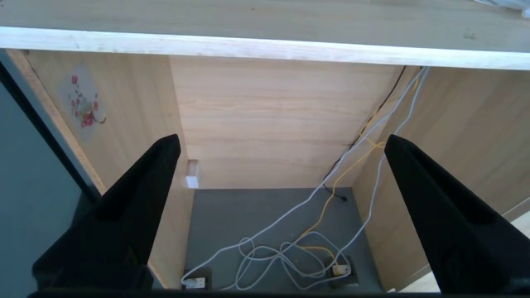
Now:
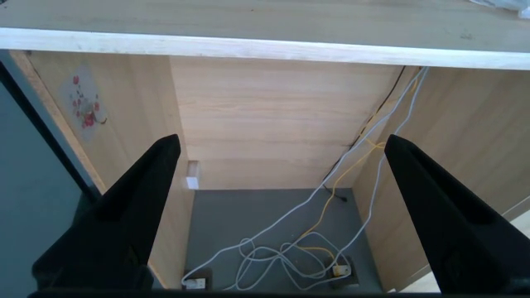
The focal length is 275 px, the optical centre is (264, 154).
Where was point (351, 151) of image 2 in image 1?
[351, 151]
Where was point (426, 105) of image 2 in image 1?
[427, 105]
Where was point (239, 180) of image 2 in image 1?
[239, 180]
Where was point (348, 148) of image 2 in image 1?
[348, 148]
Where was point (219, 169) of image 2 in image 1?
[218, 168]
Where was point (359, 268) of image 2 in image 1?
[359, 268]
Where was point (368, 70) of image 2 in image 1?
[368, 70]
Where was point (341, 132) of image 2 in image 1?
[341, 132]
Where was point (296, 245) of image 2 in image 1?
[296, 244]
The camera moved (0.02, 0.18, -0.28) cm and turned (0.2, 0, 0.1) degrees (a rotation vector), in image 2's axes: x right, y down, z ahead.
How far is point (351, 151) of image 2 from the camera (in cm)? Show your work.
Same point in image 1: (351, 151)
Lens distortion: small
Without the rotation = (351, 151) rotated by (-0.2, 0, -0.1) degrees = (351, 152)
Shift in y = 152 − 151 = 1 px, too small to triangulate
Depth ≈ 121.6 cm
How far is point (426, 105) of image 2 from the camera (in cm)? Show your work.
Same point in image 1: (427, 105)
Lens distortion: small
Without the rotation = (427, 105) rotated by (-0.2, 0, -0.1) degrees = (427, 106)
Shift in x = 427 − 426 = 1 px, too small to triangulate
Depth ≈ 88.9 cm
